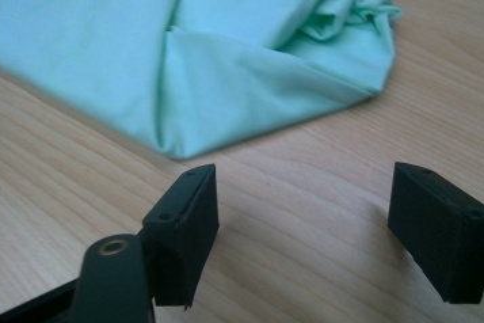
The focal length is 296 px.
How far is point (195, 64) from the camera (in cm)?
14.8
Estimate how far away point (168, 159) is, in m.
0.13
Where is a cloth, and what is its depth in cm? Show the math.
Pixel: (193, 67)
Opposite edges: (24, 79), (387, 79)
Span in the image = 387 − 24 = 363 px
Actual span ≈ 18.6 cm
Depth = focal length × actual span / span in the image = 296 × 18.6 / 363 = 15.2 cm
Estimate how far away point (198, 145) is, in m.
0.13
